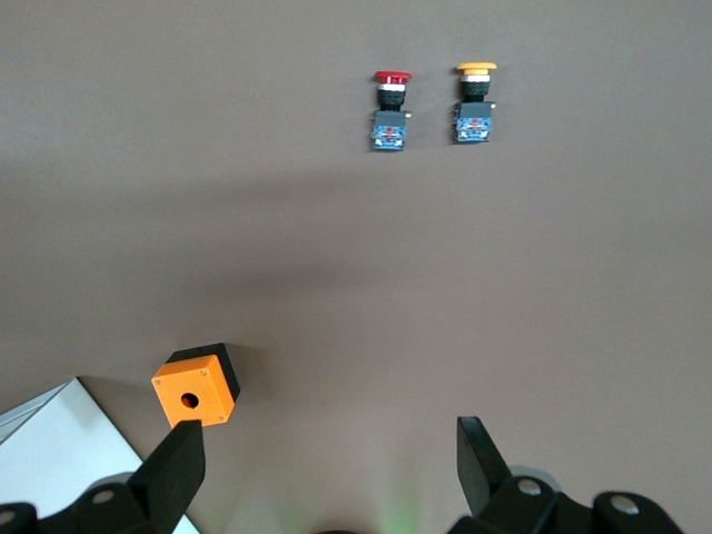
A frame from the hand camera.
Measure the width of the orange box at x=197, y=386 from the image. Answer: It's about 9.4 centimetres across.
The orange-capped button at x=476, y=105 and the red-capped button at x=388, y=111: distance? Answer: That's roughly 9.0 centimetres.
